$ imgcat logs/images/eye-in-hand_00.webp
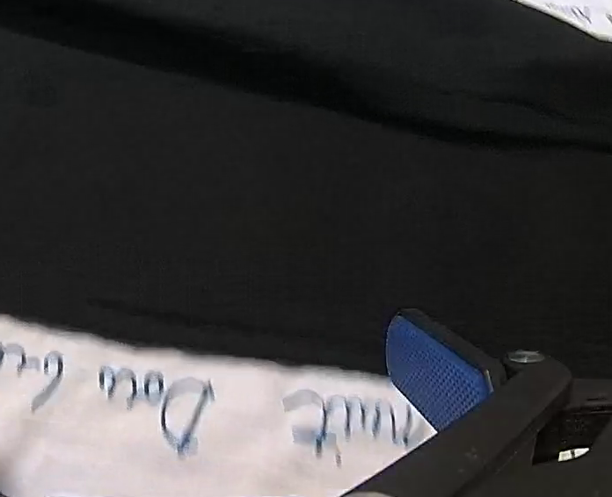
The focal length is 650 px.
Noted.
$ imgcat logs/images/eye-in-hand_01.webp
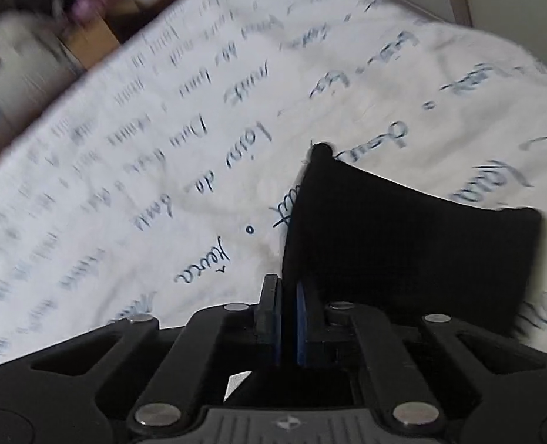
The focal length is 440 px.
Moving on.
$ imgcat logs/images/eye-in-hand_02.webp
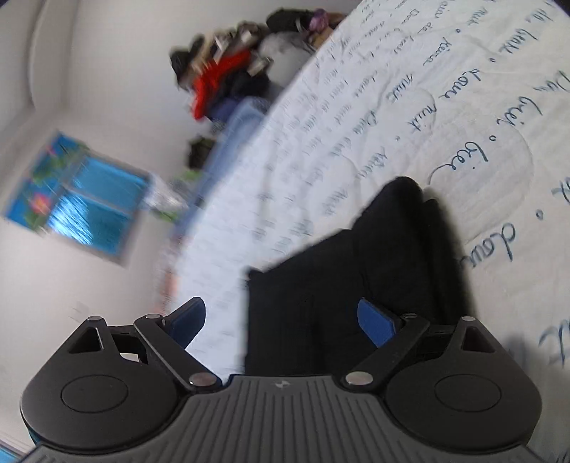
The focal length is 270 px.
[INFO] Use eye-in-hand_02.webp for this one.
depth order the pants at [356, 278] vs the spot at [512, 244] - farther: the pants at [356, 278]
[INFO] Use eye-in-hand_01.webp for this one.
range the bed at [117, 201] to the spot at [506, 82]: 287 mm
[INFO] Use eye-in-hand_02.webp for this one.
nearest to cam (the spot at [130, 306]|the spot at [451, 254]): the spot at [451, 254]
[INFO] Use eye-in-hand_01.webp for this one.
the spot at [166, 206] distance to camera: 299 mm
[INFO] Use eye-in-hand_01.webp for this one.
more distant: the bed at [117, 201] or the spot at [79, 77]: the spot at [79, 77]
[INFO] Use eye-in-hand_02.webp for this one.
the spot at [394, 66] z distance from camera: 223 mm
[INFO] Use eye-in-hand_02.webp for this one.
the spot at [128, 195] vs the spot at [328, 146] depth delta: 2292 mm
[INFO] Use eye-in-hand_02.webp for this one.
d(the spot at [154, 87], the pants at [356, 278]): 3087 mm
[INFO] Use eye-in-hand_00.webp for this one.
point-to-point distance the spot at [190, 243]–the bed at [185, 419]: 67 mm
